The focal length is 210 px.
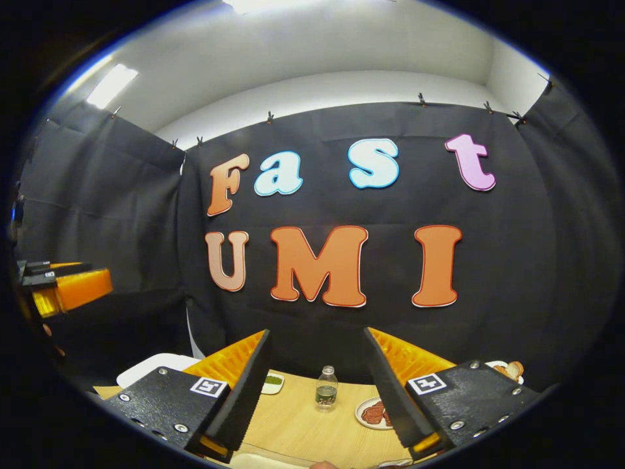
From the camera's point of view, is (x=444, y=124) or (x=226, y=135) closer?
(x=444, y=124)

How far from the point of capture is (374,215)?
656 millimetres

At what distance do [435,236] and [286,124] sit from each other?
0.853 m

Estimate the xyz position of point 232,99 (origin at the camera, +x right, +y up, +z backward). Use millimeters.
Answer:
(-811, 1546, -1575)

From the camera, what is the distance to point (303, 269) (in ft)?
2.333

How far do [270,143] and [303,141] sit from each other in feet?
0.576

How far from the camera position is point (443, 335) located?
0.499 meters

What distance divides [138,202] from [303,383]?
1.196 metres

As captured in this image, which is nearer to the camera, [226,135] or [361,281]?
[361,281]

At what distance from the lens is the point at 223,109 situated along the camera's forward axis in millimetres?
1531

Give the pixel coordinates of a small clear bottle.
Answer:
(325,388)

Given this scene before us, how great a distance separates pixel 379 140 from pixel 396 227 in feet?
1.282

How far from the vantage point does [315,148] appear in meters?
0.787

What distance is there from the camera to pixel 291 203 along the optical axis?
0.775 meters

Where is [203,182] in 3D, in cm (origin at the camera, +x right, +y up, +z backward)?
(-60.4, 33.2, -101.8)

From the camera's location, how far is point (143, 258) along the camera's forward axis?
0.774 meters

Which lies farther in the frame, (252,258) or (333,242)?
(252,258)

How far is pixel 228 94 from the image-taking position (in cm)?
169.2
